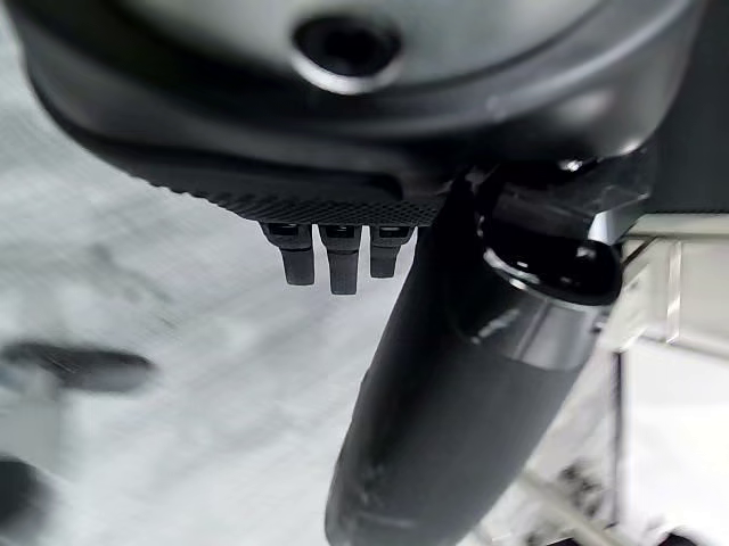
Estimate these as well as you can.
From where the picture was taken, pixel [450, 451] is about 7.2 centimeters away.
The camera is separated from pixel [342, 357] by 74.1 centimeters.
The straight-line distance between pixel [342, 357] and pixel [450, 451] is 68.6 centimeters.
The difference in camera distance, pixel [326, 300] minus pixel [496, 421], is 62.7 centimeters.
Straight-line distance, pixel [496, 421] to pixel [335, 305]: 65.0 centimeters.
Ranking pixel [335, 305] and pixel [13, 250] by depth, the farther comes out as pixel [335, 305].
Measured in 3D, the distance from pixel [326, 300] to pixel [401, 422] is 63.0 centimeters.
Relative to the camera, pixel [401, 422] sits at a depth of 7.5 centimeters.
